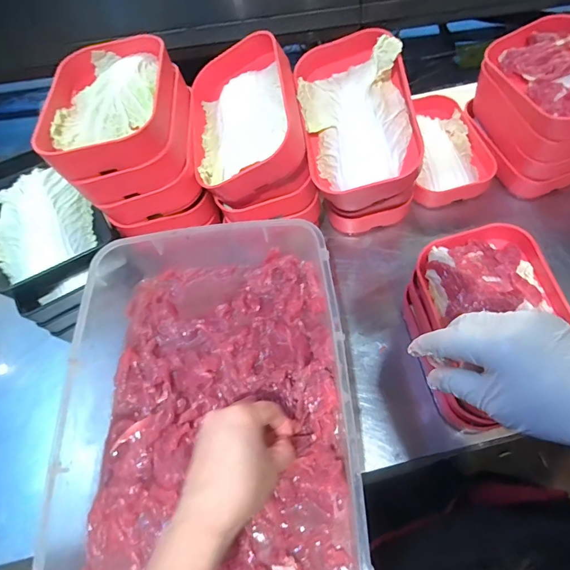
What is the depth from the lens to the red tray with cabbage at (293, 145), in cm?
45.4
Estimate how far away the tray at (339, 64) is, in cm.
46.0
